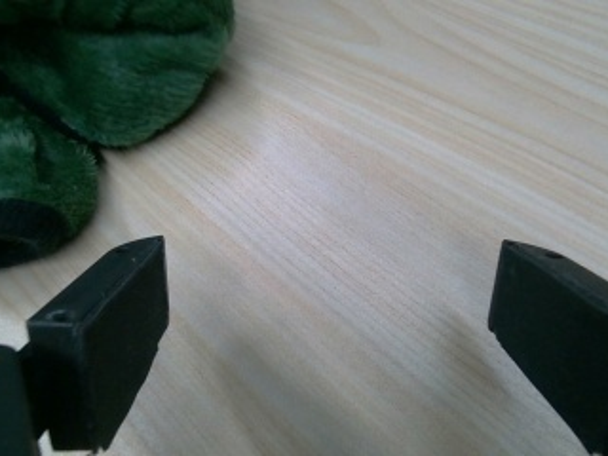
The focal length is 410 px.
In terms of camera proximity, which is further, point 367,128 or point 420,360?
point 367,128

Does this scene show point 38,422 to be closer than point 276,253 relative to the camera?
Yes

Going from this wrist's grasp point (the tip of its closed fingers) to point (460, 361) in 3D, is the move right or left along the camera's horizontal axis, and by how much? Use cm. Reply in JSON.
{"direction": "right", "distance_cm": 3.8}

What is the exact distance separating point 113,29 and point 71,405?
0.413 feet

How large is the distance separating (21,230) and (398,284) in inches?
4.35

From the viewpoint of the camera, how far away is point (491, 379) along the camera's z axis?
10.9 cm

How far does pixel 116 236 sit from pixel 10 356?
84 millimetres

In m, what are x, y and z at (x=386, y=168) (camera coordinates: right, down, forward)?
(0.028, -0.021, 0.143)

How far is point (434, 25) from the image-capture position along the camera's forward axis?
0.579 ft

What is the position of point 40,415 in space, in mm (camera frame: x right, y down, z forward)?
(-41, 29, 62)

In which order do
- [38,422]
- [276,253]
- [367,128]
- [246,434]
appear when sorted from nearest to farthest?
1. [38,422]
2. [246,434]
3. [276,253]
4. [367,128]

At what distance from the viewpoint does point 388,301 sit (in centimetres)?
12.1

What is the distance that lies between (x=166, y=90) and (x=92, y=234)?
0.188 feet

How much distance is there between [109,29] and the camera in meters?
0.138

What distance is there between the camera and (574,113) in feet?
0.492

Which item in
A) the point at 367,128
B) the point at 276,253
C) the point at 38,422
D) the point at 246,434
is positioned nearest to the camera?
the point at 38,422

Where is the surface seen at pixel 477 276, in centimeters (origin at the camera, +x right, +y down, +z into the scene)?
(5.1, 1.4, 12.3)

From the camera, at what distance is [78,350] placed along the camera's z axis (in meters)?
0.059

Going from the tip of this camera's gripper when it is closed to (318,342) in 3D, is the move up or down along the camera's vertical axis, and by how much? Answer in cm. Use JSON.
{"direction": "down", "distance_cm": 2.4}

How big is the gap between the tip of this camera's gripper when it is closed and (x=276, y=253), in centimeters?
2.2

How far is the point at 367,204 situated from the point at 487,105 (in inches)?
2.44

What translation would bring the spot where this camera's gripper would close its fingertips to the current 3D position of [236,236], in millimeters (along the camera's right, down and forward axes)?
(-26, -6, 21)

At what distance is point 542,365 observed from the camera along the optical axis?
0.256 feet

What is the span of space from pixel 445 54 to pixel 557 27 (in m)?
0.048

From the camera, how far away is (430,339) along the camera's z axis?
11.5 centimetres

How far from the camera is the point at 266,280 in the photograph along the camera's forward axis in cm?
12.6

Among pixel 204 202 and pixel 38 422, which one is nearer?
pixel 38 422
